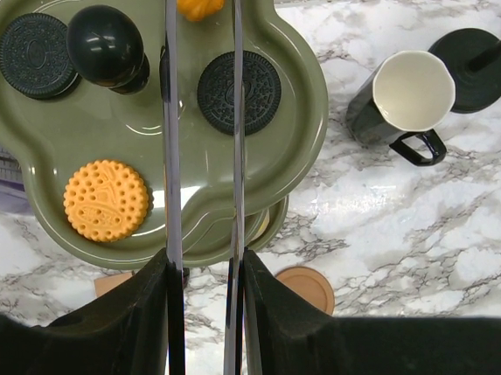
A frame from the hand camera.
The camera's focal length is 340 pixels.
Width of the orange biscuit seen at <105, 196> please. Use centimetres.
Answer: 4.8 centimetres
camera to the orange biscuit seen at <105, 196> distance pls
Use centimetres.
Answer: 19.4 centimetres
